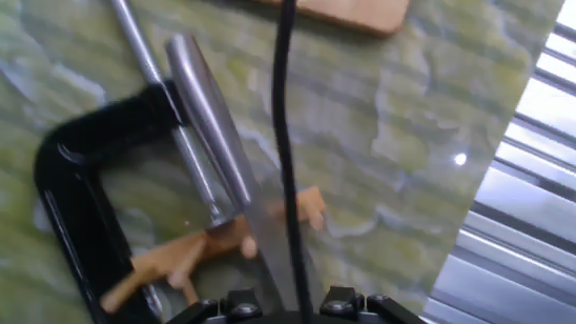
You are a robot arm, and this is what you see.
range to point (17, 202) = 14.9 inches
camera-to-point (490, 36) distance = 14.6 inches
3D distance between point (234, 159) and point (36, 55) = 8.0 inches
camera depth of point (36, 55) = 14.8 inches
